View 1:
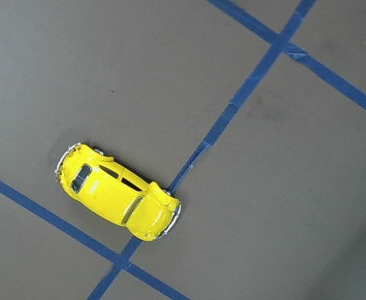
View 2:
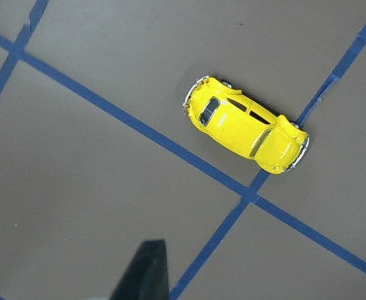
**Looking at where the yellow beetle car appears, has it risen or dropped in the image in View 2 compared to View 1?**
Risen

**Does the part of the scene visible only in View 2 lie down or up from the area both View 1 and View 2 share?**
Down

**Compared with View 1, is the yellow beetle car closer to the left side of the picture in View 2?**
No

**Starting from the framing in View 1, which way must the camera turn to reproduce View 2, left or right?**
Left

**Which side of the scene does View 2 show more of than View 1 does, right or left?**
Left

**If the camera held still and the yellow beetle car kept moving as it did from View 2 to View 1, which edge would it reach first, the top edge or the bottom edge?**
The bottom edge

